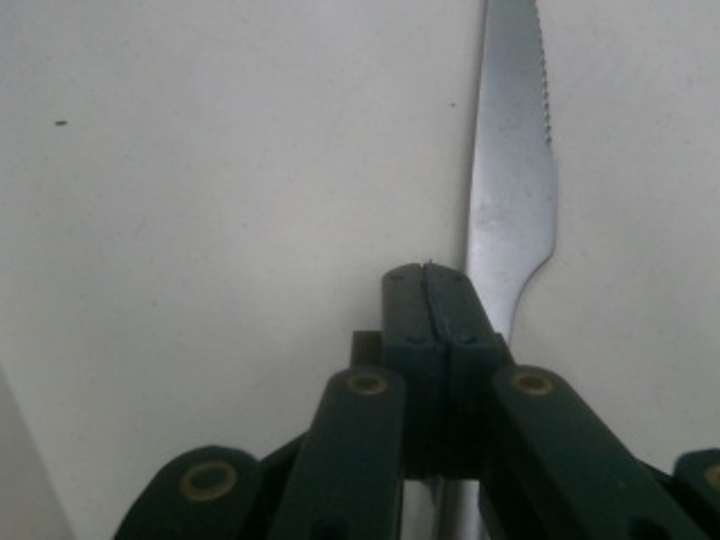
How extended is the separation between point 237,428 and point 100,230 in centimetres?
5.6

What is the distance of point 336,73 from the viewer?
121 mm

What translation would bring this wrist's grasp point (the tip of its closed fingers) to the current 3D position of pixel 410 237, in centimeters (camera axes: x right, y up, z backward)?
(-0.1, 1.6, -0.1)

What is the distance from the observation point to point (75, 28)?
124 millimetres

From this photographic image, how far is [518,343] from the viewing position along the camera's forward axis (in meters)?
0.11

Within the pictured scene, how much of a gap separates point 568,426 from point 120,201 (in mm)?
106

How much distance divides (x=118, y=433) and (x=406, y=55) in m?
0.11

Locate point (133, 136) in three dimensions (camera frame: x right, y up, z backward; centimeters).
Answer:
(-5.4, 3.2, -11.9)

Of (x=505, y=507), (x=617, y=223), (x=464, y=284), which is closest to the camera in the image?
(x=505, y=507)

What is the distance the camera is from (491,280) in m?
0.11

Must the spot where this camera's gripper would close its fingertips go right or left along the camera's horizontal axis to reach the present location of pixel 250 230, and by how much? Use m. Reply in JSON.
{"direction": "left", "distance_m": 0.038}

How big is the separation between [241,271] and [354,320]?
0.03m

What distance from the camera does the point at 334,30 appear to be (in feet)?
0.40

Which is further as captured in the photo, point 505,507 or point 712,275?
point 712,275

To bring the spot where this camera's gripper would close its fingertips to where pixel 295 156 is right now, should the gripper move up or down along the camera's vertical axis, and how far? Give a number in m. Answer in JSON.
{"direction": "up", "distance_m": 0.036}

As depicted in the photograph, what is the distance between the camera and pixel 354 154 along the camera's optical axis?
0.12 meters

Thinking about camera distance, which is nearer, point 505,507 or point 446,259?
point 505,507

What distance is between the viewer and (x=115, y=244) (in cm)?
11.5

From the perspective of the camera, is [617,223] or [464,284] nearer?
[464,284]

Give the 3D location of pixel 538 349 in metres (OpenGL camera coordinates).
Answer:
(0.040, -0.018, -0.108)

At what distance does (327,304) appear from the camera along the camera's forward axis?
0.365 ft

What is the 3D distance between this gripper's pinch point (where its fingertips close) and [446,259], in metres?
0.01

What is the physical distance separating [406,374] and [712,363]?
7.9 cm

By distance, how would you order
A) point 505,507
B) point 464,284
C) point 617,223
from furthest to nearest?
point 617,223 > point 464,284 > point 505,507

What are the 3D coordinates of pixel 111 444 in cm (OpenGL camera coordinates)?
(-5.4, -3.8, -10.7)

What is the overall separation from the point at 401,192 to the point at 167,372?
0.220 ft

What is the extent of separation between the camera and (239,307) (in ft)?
0.37
